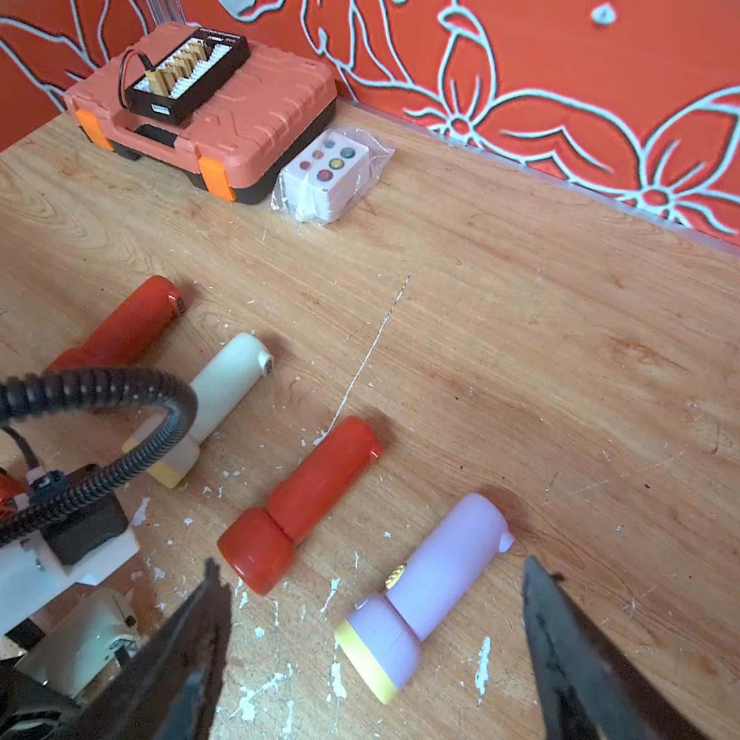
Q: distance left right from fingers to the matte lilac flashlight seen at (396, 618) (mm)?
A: Something like 12 millimetres right.
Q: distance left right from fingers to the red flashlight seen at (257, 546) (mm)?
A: Something like 74 millimetres left.
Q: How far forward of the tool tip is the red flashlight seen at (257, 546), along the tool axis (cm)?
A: 12 centimetres from the fingertips.
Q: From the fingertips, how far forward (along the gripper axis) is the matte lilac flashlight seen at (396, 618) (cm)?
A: About 9 centimetres, forward only.
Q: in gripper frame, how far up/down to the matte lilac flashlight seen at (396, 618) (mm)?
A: It's 143 millimetres down in the gripper's frame.
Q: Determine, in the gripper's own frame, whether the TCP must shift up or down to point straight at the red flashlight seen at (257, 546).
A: It's down in the gripper's frame.
